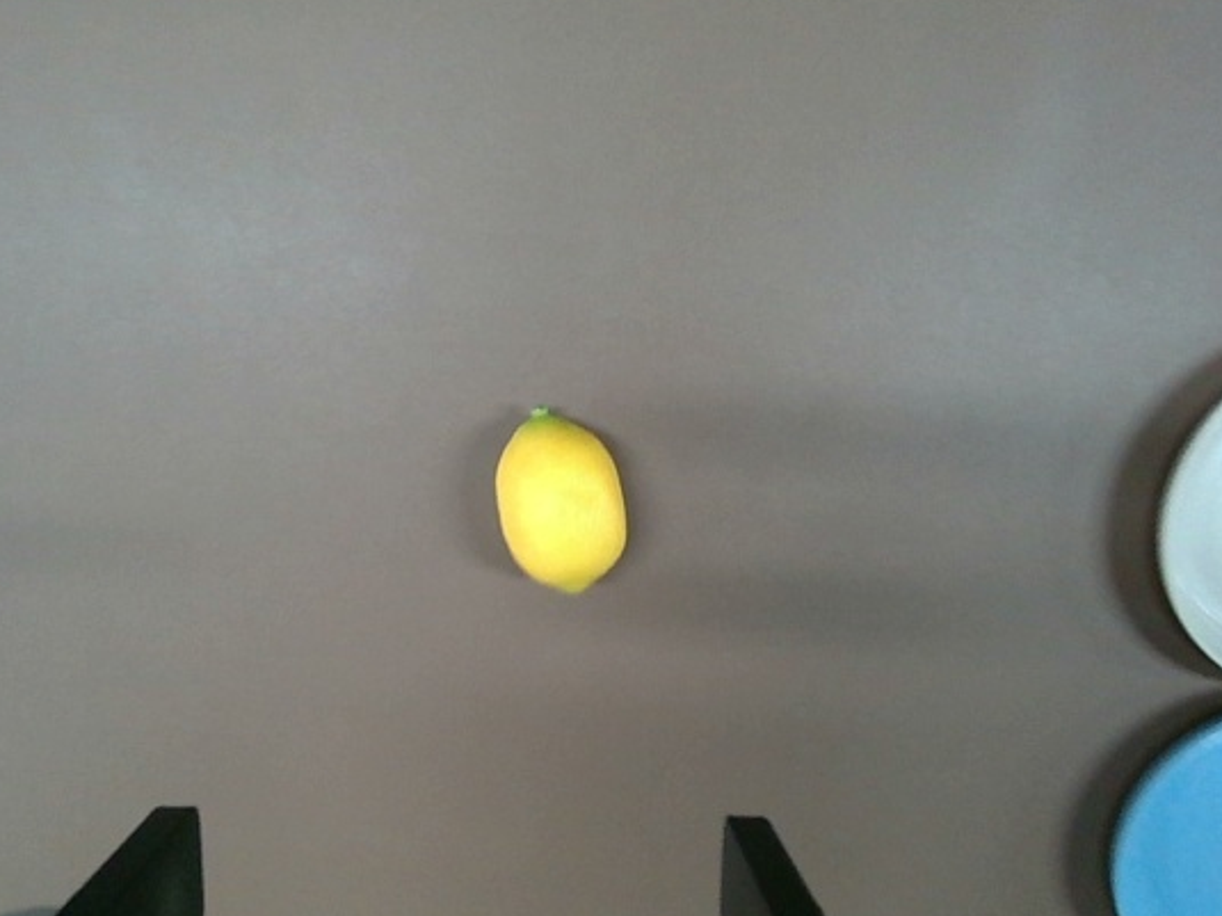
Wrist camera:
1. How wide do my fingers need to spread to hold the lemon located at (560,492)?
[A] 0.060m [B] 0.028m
[A] 0.060m
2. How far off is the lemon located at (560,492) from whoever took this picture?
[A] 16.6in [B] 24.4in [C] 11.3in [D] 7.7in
[A] 16.6in
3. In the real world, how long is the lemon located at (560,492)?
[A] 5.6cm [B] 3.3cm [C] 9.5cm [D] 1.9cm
[C] 9.5cm
